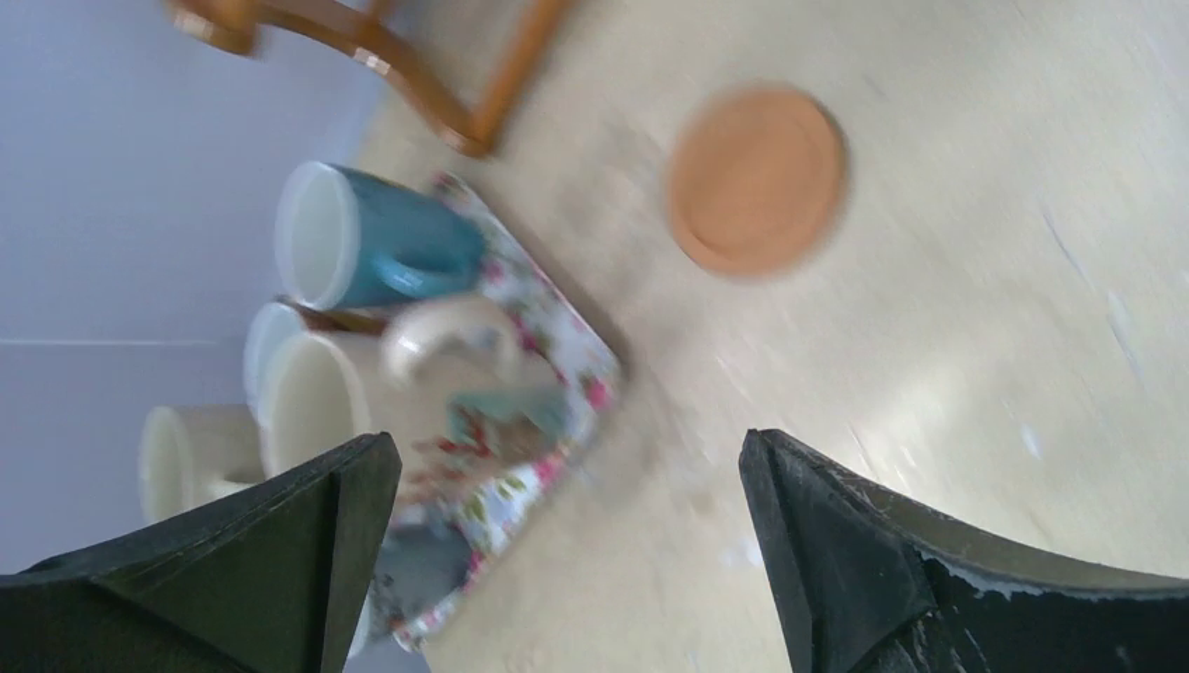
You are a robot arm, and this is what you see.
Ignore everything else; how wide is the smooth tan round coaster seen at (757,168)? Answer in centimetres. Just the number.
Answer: 8.6
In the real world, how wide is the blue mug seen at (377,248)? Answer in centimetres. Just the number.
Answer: 7.2
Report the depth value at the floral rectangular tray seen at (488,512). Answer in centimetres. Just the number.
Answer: 40.2
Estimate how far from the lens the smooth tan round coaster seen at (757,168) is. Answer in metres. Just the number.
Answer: 0.282
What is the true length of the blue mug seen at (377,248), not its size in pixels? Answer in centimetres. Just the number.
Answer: 12.2
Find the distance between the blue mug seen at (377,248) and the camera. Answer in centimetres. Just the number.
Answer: 32.4
